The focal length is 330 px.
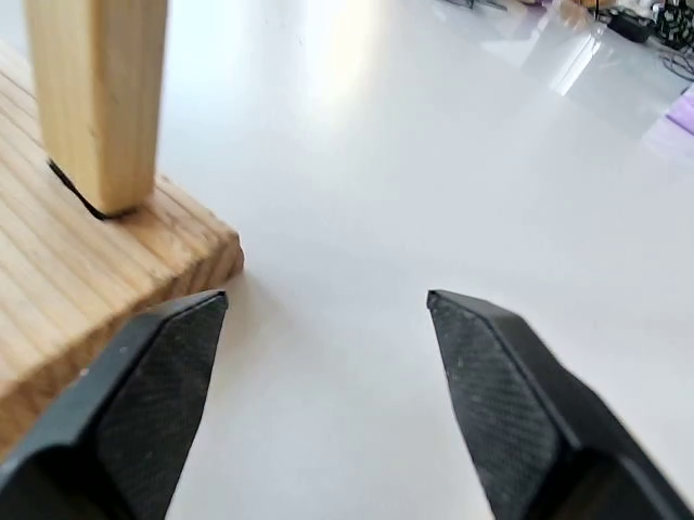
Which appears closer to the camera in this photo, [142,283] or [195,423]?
[195,423]

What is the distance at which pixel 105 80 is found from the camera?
8.6cm

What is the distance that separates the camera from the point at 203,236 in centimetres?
12.2

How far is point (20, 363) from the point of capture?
85 mm

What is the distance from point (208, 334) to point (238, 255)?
0.177 feet

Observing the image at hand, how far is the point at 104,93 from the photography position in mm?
87

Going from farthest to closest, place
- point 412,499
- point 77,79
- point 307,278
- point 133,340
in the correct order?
1. point 307,278
2. point 412,499
3. point 77,79
4. point 133,340

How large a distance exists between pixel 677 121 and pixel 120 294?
0.635m

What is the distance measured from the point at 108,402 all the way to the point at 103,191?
0.081 meters

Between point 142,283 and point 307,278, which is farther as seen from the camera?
point 307,278

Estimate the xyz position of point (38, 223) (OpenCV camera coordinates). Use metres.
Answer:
(-0.101, -0.018, 0.109)

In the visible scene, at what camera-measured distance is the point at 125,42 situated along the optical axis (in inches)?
3.27

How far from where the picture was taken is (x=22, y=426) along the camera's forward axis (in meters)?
0.091

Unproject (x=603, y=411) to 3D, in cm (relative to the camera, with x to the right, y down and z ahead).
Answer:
(4.3, 2.2, 5.4)

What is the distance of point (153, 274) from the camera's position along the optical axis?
10.9 centimetres

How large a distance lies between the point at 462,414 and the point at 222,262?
0.330 ft

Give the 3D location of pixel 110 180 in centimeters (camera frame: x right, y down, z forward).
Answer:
(-7.4, -3.1, 10.5)

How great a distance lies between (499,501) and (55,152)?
0.163 metres

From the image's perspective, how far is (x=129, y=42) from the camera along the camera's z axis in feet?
0.275

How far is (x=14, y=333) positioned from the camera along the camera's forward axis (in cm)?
8.9

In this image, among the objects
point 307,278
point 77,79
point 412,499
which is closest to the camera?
point 77,79
